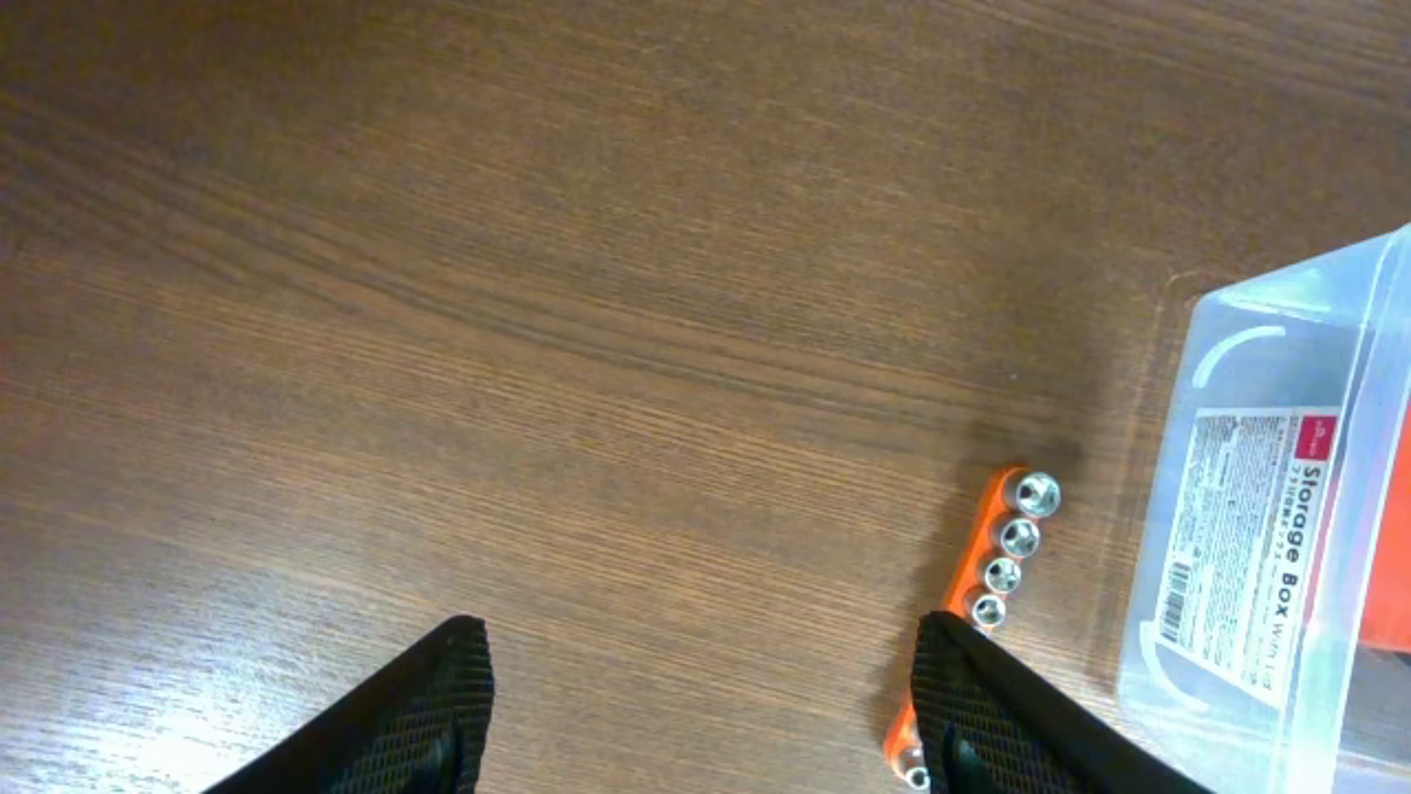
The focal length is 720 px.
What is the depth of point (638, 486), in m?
0.269
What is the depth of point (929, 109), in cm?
27.2
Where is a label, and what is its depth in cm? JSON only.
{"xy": [1231, 594], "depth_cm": 22.7}
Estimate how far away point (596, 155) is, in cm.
27.2
